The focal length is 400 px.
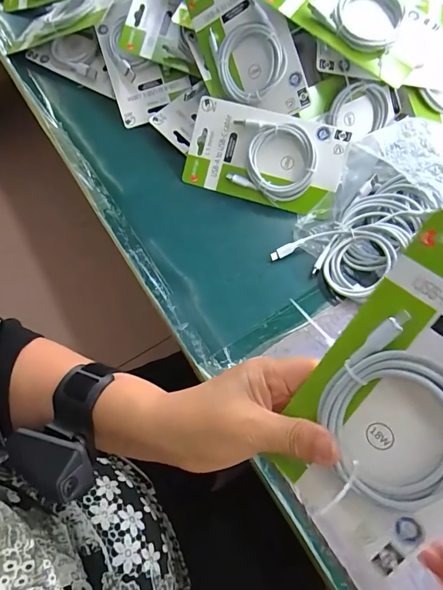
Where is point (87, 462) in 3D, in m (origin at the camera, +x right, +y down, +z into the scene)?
(-0.088, 0.110, 0.262)

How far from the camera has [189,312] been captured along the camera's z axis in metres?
0.409

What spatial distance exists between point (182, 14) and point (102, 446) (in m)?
0.490

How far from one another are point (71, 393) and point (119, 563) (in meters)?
0.160

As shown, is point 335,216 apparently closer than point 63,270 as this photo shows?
Yes

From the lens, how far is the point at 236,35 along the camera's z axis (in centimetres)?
45.2

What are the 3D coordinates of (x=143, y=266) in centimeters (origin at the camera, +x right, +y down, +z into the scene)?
(-8.3, -3.1, 42.5)

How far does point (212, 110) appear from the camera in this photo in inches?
18.33

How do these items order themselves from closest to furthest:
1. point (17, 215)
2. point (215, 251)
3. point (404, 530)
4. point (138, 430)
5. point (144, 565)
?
point (404, 530) < point (138, 430) < point (144, 565) < point (215, 251) < point (17, 215)

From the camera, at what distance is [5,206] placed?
5.493 feet

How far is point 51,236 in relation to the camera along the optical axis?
177.0 cm

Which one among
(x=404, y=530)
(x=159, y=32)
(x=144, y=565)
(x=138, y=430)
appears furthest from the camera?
(x=159, y=32)

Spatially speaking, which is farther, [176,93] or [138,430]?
[176,93]

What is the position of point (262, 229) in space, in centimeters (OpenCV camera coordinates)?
(4.7, -7.5, 45.9)

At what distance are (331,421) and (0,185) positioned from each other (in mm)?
1766

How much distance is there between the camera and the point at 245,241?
45.4cm

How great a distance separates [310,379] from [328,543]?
0.160 m

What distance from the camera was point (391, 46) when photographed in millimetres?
414

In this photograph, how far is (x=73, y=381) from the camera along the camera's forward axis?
0.289 m

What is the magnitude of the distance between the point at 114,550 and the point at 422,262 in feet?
1.064

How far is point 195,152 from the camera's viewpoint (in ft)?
1.580

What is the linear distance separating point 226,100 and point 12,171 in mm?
1436

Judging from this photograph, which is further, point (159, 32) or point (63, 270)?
point (63, 270)
